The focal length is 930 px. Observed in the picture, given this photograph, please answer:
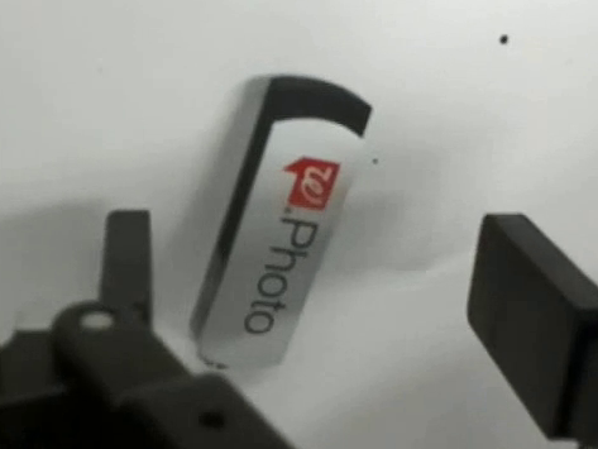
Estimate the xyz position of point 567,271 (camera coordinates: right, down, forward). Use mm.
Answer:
(39, 7, 147)

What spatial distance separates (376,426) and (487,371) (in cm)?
2.6

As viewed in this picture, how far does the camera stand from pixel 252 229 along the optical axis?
161 millimetres

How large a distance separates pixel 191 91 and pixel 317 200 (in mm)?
29

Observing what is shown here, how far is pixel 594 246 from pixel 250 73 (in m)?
0.08

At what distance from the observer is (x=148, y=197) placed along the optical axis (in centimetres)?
16.0

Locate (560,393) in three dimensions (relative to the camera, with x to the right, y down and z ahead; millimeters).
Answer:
(37, 24, 142)

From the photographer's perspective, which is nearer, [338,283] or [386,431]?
[338,283]

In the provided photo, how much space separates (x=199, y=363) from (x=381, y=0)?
0.243 ft

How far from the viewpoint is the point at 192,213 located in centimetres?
16.4

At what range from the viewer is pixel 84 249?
0.16 m

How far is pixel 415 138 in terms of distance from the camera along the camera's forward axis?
0.17 m

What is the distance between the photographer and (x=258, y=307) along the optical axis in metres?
0.17

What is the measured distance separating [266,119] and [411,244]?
0.141 feet

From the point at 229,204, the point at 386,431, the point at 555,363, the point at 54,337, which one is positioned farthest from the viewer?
the point at 386,431

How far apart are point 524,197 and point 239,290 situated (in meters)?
0.06

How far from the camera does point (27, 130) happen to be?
0.15 m

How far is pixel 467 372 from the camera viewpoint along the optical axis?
200mm

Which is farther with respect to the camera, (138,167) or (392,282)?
(392,282)

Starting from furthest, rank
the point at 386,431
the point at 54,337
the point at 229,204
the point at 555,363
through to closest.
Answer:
the point at 386,431, the point at 229,204, the point at 555,363, the point at 54,337

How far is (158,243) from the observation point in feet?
0.54

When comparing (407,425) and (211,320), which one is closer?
(211,320)

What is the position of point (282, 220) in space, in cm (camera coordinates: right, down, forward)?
(-0.3, -0.1, 16.1)
